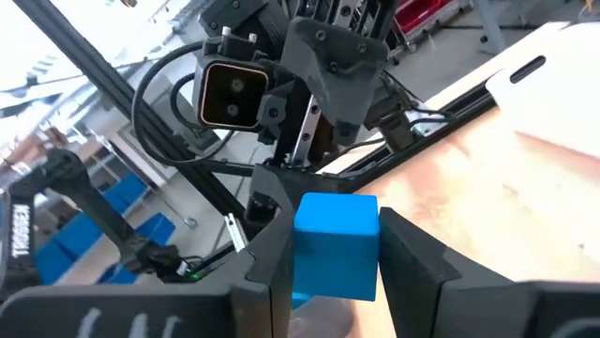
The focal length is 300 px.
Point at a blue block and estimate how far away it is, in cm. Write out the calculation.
Position in the image: (336, 221)
Opposite edges: (333, 295), (338, 194)
Size in the image = sqrt((338 - 333)^2 + (295 - 194)^2) = 101 px
Actual size: about 3.8 cm
Depth = focal length * actual size / size in the image = 300 * 3.8 / 101 = 11.3 cm
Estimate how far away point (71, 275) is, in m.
2.933
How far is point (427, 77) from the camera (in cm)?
294.0
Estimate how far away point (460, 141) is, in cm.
50.4
